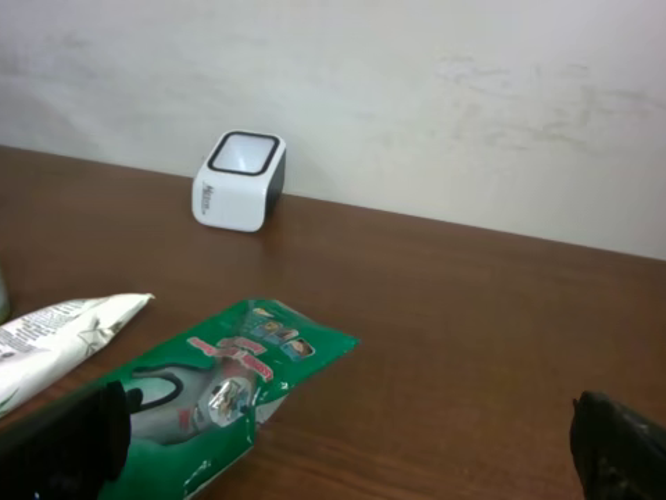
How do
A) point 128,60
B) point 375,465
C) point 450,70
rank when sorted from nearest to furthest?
point 375,465, point 450,70, point 128,60

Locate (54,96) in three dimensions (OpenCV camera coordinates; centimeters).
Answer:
(-42.6, -23.5, 68.9)

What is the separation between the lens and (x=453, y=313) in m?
0.438

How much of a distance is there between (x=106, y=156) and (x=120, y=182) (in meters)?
0.098

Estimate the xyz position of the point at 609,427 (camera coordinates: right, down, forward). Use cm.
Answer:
(5.0, 3.2, 8.0)

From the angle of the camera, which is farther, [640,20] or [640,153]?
[640,153]

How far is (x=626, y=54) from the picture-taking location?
0.482m

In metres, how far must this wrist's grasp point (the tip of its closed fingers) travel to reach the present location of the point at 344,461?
0.215

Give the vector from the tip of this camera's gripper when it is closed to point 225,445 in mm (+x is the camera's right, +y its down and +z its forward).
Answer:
(-63, 79, 167)

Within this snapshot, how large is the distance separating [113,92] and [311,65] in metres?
0.309

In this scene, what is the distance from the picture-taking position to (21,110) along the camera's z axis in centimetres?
71.4

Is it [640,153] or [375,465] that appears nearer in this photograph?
[375,465]

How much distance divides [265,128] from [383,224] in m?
0.213

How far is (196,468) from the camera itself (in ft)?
0.810

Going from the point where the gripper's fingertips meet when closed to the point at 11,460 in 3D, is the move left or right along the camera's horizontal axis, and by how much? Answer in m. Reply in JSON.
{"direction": "left", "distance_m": 0.049}

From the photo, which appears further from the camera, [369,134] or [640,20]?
[369,134]

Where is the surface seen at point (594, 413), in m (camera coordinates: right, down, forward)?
(0.050, 0.031, 0.085)

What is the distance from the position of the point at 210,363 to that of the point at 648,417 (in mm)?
335

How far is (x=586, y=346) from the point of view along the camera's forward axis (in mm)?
410

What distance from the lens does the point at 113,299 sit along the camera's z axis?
0.357 metres

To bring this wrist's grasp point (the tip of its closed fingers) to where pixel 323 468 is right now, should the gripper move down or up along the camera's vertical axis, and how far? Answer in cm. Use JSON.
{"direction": "down", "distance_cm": 10.1}

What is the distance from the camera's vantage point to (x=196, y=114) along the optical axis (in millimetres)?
646

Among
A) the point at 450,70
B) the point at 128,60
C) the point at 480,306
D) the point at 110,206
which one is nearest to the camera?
the point at 480,306

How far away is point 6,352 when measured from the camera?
0.299 meters

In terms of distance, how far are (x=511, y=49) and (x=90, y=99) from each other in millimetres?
592

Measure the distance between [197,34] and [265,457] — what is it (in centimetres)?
53.7

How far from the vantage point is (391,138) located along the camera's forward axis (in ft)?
1.939
